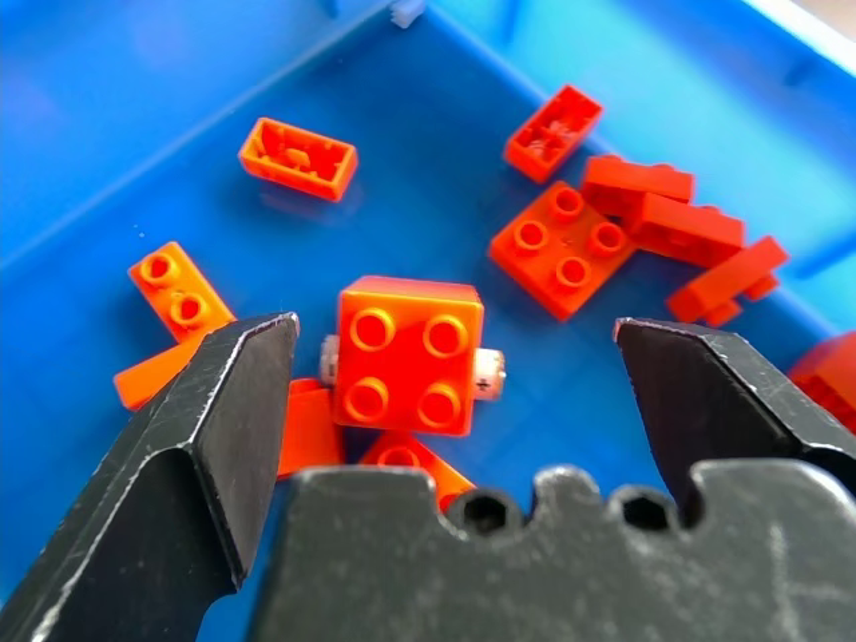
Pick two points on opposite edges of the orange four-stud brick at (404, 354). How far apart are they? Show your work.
Real size ≈ 3.1 cm
Edges: (340, 349), (473, 361)
Size in pixels = sqrt((473 - 340)^2 + (361 - 349)^2) = 134 px
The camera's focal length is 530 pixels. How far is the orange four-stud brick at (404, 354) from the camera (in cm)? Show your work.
Distance = focal length * real size / size in pixels = 530 * 3.1 / 134 = 12.3 cm
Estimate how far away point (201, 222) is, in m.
0.159
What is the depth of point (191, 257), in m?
0.156
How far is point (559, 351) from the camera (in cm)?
15.1
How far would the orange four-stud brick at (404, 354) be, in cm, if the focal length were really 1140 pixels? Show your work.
Distance = focal length * real size / size in pixels = 1140 * 3.1 / 134 = 26.4 cm
